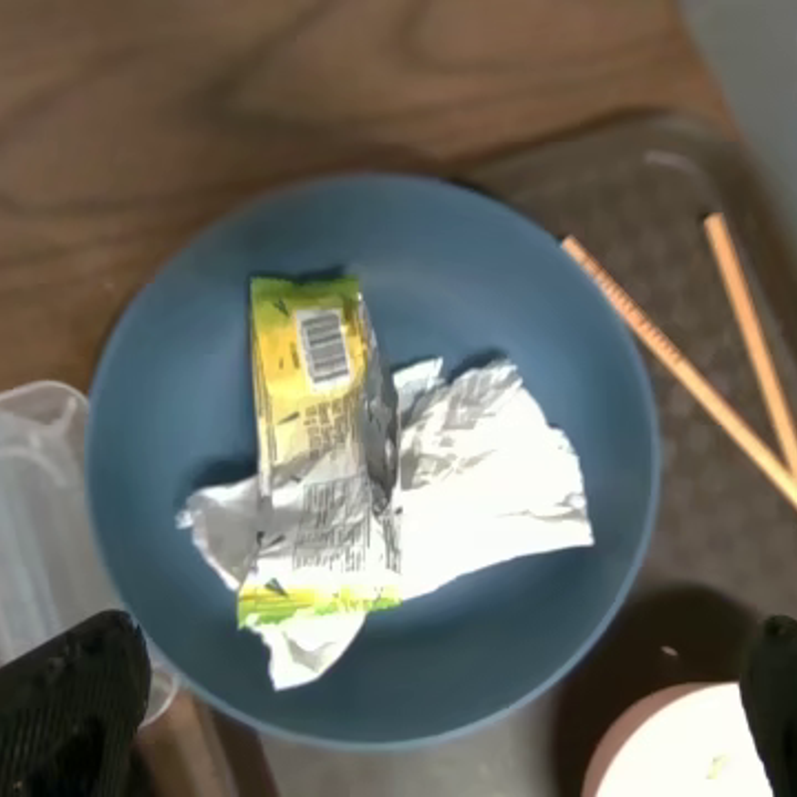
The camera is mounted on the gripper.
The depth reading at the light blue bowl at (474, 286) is 29.5 cm.
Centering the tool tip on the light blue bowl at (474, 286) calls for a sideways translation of 1.3 cm right.
